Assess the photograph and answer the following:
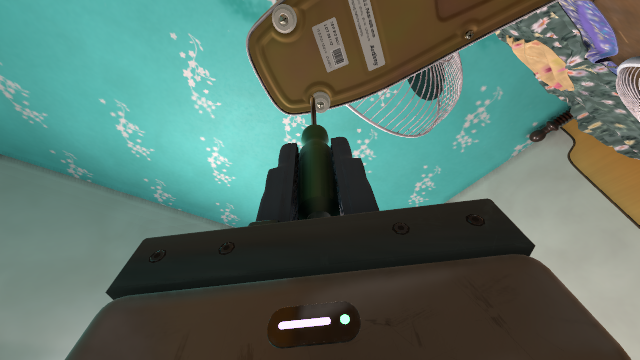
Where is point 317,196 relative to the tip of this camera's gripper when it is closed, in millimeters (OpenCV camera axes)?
(2, 25, -48)

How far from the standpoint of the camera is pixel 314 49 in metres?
0.263

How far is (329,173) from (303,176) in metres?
0.014

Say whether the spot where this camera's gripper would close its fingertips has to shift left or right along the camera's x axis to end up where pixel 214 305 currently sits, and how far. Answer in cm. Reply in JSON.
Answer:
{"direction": "left", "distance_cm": 2.1}

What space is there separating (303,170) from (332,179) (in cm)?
1.8

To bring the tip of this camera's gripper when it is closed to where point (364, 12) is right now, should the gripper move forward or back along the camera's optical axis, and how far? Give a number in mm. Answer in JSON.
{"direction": "forward", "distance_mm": 82}

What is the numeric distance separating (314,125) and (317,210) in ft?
0.265

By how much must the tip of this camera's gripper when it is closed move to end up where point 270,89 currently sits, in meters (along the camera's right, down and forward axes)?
(-0.054, -0.086, 0.123)

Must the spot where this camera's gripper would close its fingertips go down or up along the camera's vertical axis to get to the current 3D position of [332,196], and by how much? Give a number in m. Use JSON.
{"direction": "down", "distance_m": 0.025}

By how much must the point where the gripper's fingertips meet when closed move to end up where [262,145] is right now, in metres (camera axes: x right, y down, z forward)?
(-0.373, -0.208, 1.473)

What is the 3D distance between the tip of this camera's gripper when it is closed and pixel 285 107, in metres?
0.157

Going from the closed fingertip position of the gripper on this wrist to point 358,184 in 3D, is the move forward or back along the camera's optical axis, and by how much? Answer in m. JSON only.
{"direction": "back", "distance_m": 0.051}

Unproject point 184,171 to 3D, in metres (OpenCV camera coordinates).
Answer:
(-0.975, -0.061, 1.801)

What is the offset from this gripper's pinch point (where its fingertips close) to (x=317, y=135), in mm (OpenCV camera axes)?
(1, -13, 6)

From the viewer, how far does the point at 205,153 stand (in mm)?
1684

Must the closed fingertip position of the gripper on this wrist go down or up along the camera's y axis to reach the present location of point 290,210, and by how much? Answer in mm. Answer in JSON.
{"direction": "down", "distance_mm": 30}

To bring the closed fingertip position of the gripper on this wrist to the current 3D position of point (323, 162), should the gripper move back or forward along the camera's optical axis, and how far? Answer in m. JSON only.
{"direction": "back", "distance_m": 0.024}

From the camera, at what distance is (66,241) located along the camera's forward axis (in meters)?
1.596

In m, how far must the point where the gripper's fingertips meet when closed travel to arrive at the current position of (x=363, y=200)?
0.069

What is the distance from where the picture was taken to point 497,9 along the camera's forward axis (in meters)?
0.247
